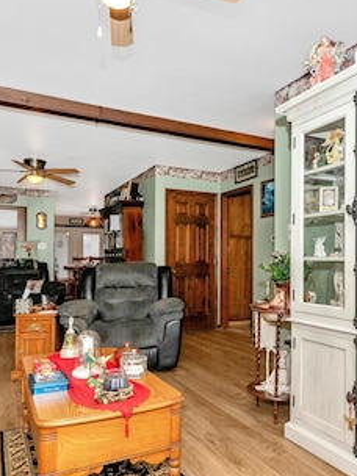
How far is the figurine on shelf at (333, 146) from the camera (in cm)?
240.8
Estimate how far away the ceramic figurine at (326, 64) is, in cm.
239.5
